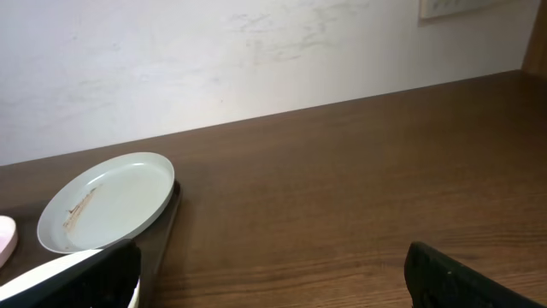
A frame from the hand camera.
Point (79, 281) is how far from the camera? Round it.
approximately 0.07 meters

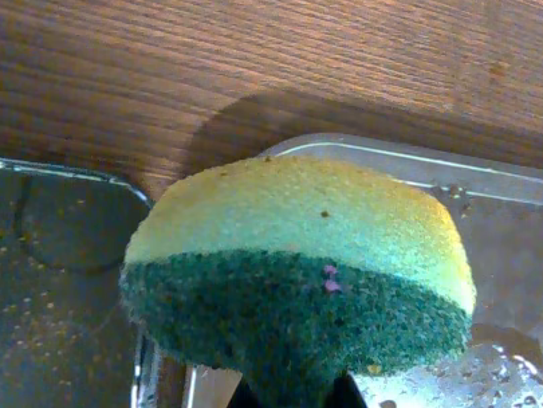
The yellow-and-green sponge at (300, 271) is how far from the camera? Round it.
approximately 0.07 meters

